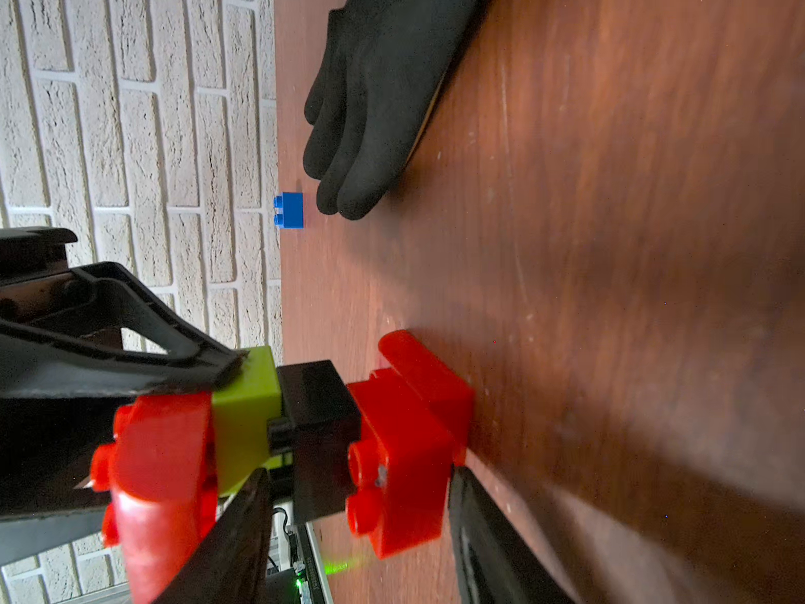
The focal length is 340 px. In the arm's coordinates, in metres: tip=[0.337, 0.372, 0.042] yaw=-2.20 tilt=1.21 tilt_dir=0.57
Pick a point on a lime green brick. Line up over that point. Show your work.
Lime green brick: at (246, 410)
Where the gripper would land: (366, 487)
Gap right in the picture: about -0.029 m
Gap up in the picture: about 0.014 m
Picture right, in the arm's axes = (cos(yaw), sin(yaw)) = (cos(-2.20), sin(-2.20)) = (-0.589, -0.808)
Picture up, in the arm's axes = (-sin(yaw), cos(yaw)) = (0.808, -0.589)
Move = gap right * picture right + gap up * picture up = -0.029 * (-0.589, -0.808) + 0.014 * (0.808, -0.589) = (0.028, 0.015) m
Goal = tip + move = (0.337, 0.372) + (0.028, 0.015) = (0.365, 0.387) m
Length of the move = sqrt(0.028^2 + 0.015^2) = 0.032 m
Lined up already (within 0.02 m)? 0.032 >= 0.02, so no
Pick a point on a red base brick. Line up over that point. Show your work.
Red base brick: at (401, 469)
Where the gripper would land: (366, 487)
Gap right in the picture: about 0.009 m
Gap up in the picture: about 0.009 m
Picture right, in the arm's axes = (cos(yaw), sin(yaw)) = (cos(-2.20), sin(-2.20)) = (-0.589, -0.808)
Picture up, in the arm's axes = (-sin(yaw), cos(yaw)) = (0.808, -0.589)
Move = gap right * picture right + gap up * picture up = 0.009 * (-0.589, -0.808) + 0.009 * (0.808, -0.589) = (0.002, -0.013) m
Goal = tip + move = (0.337, 0.372) + (0.002, -0.013) = (0.339, 0.359) m
Length of the move = sqrt(0.002^2 + (-0.013)^2) = 0.013 m
Lined up already (within 0.02 m)? 0.013 < 0.02, so yes
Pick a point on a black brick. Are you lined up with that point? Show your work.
Black brick: at (315, 410)
Where the gripper would land: (366, 487)
Gap right in the picture: about -0.015 m
Gap up in the picture: about 0.017 m
Picture right, in the arm's axes = (cos(yaw), sin(yaw)) = (cos(-2.20), sin(-2.20)) = (-0.589, -0.808)
Picture up, in the arm's axes = (-sin(yaw), cos(yaw)) = (0.808, -0.589)
Move = gap right * picture right + gap up * picture up = -0.015 * (-0.589, -0.808) + 0.017 * (0.808, -0.589) = (0.023, 0.002) m
Goal = tip + move = (0.337, 0.372) + (0.023, 0.002) = (0.360, 0.374) m
Length of the move = sqrt(0.023^2 + 0.002^2) = 0.023 m
Lined up (within 0.02 m)? 0.023 >= 0.02, so no
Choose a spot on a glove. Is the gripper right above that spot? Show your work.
Glove: at (379, 96)
Where the gripper would land: (366, 487)
Gap right in the picture: about -0.022 m (measured parallel to the ground, though from here the point appears right of the landing spot)
Gap up in the picture: about 0.105 m
Picture right, in the arm's axes = (cos(yaw), sin(yaw)) = (cos(-2.20), sin(-2.20)) = (-0.589, -0.808)
Picture up, in the arm's axes = (-sin(yaw), cos(yaw)) = (0.808, -0.589)
Move = gap right * picture right + gap up * picture up = -0.022 * (-0.589, -0.808) + 0.105 * (0.808, -0.589) = (0.098, -0.044) m
Goal = tip + move = (0.337, 0.372) + (0.098, -0.044) = (0.435, 0.328) m
Length of the move = sqrt(0.098^2 + (-0.044)^2) = 0.107 m
Lined up (within 0.02 m)? 0.107 >= 0.02, so no
